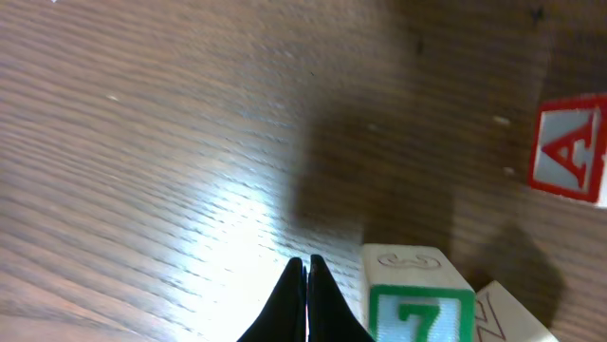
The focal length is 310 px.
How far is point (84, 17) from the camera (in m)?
0.12
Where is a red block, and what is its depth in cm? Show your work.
Pixel: (570, 146)
Edge pixels: (567, 99), (567, 197)
Span in pixels = 197 - 99 = 98 px
Real span ≈ 2.9 cm
Depth = focal length · real span / span in pixels = 310 · 2.9 / 98 = 9.2 cm
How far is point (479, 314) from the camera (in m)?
0.11
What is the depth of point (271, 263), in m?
0.12
